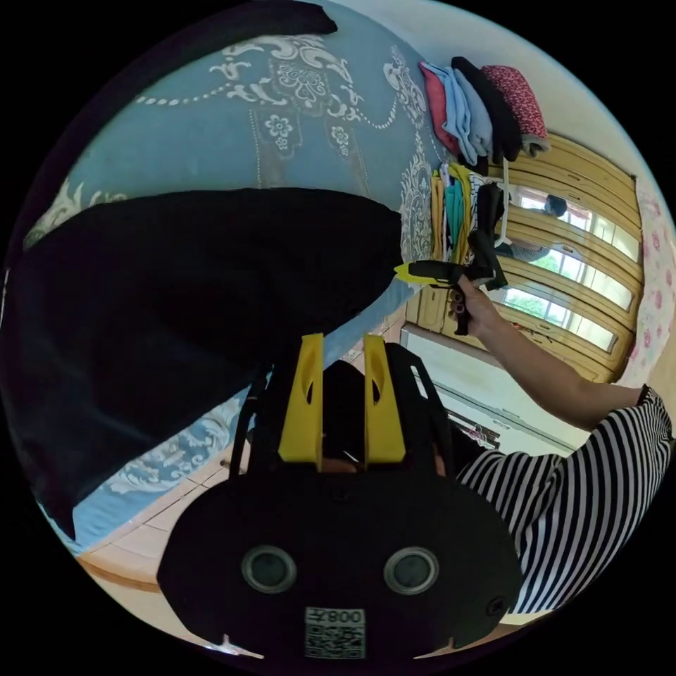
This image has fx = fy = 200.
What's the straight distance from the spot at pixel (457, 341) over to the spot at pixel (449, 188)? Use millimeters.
Somewhere around 1689 millimeters.

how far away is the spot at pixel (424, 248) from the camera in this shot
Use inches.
Estimated at 21.7 inches.

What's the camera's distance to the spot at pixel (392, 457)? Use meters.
It's 0.062 meters away.

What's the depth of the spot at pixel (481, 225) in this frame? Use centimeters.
Approximately 43.4 centimeters.

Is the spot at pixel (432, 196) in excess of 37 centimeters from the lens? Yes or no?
Yes

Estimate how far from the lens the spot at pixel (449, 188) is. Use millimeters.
447 millimeters, roughly.

